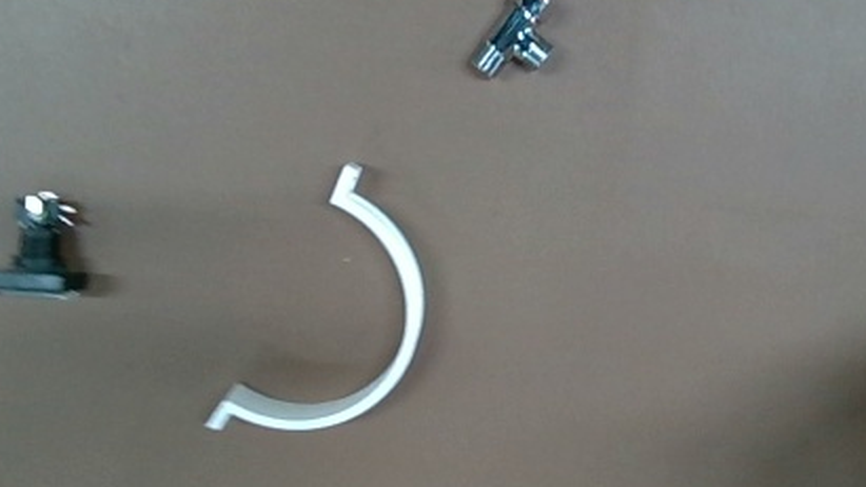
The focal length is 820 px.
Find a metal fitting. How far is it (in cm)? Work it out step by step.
Location: (517, 41)
Edges: (499, 26), (547, 56)
Apparent span = sqrt((547 - 499)^2 + (56 - 26)^2) = 57 px
Real span ≈ 3.4 cm
Distance = focal length * real span / apparent span = 820 * 3.4 / 57 = 48.9 cm
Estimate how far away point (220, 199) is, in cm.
52.3
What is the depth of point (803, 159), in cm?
51.4
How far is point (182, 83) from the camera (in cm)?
51.2
